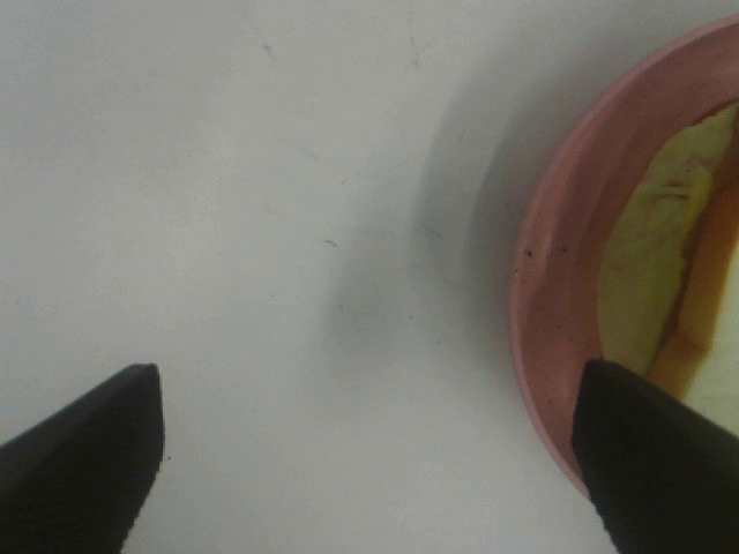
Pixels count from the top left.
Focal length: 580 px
The picture puts the point at (562,267) at a depth of 237 mm.
The picture puts the point at (10,419) at a depth of 244 mm.
The picture puts the point at (121,162) at a depth of 233 mm.
The picture puts the point at (506,225) at a depth of 239 mm.
The picture puts the point at (45,313) at a depth of 239 mm.
The picture puts the point at (82,81) at a depth of 230 mm.
